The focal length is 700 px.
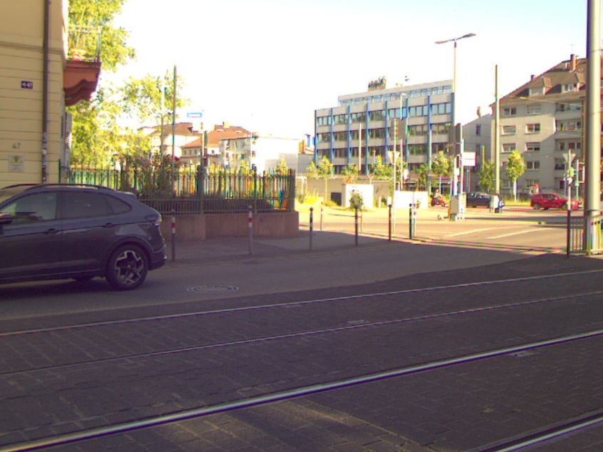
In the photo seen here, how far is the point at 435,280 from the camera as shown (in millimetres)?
10706

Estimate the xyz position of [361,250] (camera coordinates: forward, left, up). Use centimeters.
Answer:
(1588, -131, -51)

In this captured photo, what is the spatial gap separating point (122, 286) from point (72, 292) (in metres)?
0.86

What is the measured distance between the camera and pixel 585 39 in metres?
15.9

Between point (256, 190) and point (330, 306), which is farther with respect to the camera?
point (256, 190)

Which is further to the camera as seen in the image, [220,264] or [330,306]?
[220,264]

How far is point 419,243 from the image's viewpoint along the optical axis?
58.1 ft

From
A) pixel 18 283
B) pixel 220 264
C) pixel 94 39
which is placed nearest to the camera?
pixel 18 283

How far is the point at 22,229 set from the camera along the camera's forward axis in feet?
30.0

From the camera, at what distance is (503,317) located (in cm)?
766

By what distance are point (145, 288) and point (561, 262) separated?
765cm

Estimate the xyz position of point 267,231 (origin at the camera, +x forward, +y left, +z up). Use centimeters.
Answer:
(1972, 97, -13)

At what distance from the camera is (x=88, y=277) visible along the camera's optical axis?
36.2 ft

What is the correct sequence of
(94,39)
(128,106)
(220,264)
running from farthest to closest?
(128,106), (94,39), (220,264)

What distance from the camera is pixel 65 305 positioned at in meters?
8.41

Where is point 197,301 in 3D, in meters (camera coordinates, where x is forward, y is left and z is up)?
(8.34, 1.24, -0.85)

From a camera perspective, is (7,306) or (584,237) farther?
(584,237)

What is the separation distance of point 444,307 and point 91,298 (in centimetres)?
439

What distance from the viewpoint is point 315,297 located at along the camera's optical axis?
877 centimetres

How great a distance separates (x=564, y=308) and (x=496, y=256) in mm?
5682

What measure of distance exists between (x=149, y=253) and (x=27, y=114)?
6.57 metres

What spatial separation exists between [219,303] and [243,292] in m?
0.86

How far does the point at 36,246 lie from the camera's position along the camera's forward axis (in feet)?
30.1
